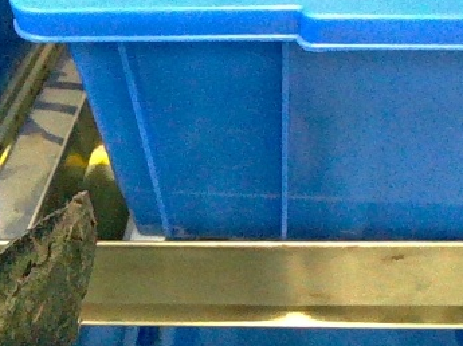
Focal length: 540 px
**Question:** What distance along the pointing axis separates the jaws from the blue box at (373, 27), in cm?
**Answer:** 9.9 centimeters

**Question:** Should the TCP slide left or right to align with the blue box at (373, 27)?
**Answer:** Right

